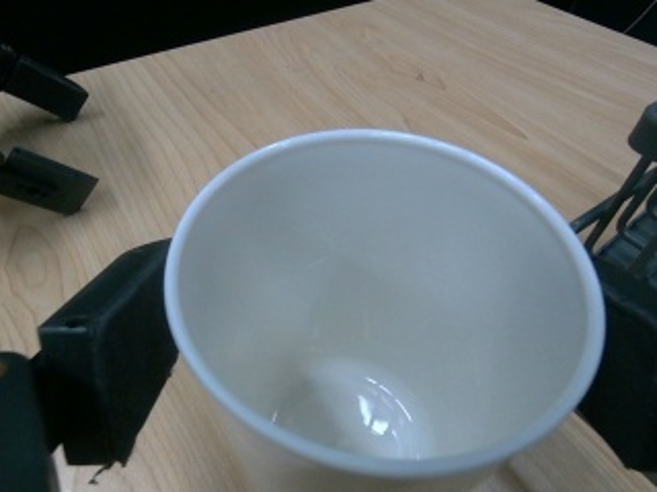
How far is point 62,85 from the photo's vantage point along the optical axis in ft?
0.876

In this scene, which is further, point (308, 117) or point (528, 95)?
point (528, 95)

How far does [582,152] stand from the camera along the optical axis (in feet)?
0.898

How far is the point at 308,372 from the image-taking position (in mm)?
144

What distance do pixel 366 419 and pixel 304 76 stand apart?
0.870ft

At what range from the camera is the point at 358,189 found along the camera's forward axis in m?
0.097

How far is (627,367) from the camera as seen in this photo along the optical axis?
71mm

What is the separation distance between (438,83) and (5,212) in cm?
28.8

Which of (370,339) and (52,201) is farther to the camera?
(52,201)

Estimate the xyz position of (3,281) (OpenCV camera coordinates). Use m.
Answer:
(-0.148, 0.016, 0.194)

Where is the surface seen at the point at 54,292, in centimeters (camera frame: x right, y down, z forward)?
(-12.2, 2.0, 19.1)

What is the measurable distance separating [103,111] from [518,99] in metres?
0.284

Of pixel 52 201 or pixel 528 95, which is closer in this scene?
pixel 52 201

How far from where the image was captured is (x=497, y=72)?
0.341m

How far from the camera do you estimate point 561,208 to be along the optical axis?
0.788ft

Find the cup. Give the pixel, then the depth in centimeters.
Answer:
[384,308], 12.4 centimeters

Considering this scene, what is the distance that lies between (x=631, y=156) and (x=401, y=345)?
22.9 centimetres

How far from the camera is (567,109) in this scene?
30.7 cm
